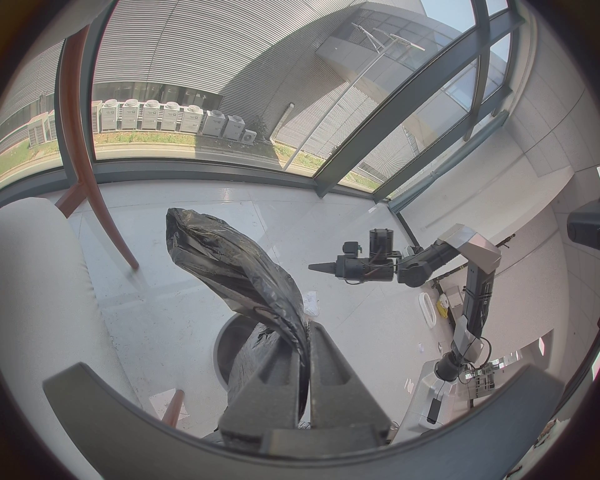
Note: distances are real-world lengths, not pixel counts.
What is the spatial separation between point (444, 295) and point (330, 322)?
131.32 inches

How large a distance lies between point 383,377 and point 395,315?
55.5cm

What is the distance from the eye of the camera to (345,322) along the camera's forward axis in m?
0.818

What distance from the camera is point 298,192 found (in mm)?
1192

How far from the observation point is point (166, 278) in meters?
0.442

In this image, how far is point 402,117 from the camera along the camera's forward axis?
782 mm

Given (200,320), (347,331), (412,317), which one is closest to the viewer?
(200,320)

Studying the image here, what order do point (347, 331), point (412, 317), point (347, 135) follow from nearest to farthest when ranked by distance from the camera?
point (347, 331), point (347, 135), point (412, 317)

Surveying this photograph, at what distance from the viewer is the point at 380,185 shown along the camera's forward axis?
7.371 ft

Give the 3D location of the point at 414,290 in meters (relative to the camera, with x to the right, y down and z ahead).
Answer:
(1.439, 0.632, 1.739)

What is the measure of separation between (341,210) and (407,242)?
187.1cm

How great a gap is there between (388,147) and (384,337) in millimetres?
1749

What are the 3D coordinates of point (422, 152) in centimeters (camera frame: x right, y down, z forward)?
(172.1, -123.6, 177.3)

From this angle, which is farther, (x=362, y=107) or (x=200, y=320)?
(x=362, y=107)

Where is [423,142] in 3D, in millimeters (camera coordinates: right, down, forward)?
(1610, -1278, 1591)

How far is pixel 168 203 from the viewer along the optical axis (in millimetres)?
558

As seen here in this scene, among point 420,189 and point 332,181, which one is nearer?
point 332,181

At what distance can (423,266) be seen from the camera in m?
0.285

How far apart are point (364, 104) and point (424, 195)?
2.741 meters

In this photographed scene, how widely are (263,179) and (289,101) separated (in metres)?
0.463

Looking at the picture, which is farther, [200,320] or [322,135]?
[322,135]

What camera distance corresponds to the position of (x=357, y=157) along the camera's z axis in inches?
41.29

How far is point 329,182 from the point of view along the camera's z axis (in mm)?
1256
